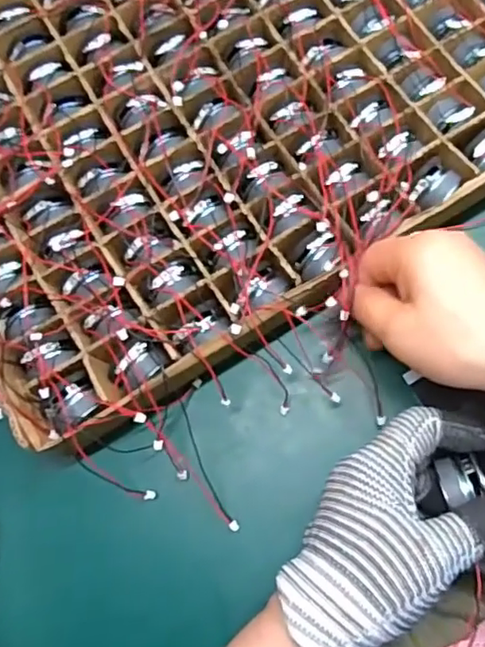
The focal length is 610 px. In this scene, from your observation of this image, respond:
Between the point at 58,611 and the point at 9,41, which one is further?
the point at 9,41

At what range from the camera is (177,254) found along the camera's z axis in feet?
1.175

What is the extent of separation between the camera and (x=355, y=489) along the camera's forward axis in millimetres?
280

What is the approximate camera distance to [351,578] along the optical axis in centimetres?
26.3

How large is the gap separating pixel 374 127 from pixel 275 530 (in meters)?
0.241

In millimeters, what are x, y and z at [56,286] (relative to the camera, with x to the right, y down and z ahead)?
(-106, -22, 371)

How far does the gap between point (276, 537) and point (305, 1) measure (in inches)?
13.18

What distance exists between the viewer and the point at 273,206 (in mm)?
353

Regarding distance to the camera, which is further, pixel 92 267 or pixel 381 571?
pixel 92 267

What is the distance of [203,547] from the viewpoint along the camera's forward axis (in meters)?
0.355

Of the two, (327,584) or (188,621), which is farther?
(188,621)

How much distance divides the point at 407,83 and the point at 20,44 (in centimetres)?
25.4

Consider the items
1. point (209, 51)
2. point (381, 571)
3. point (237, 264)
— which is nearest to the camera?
point (381, 571)

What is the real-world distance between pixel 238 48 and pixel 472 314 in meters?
0.236

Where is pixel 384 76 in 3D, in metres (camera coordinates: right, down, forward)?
(0.089, -0.152, 0.364)

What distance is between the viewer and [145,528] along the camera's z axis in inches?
14.26

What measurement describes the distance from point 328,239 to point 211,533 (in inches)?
7.08

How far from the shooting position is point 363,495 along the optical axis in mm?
277

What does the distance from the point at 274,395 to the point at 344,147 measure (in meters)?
0.154

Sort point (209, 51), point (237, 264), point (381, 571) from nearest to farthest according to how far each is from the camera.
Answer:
point (381, 571)
point (237, 264)
point (209, 51)

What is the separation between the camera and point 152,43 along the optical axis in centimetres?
39.3

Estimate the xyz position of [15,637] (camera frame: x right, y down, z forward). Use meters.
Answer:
(-0.124, 0.175, 0.365)

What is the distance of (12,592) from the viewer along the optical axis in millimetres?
367
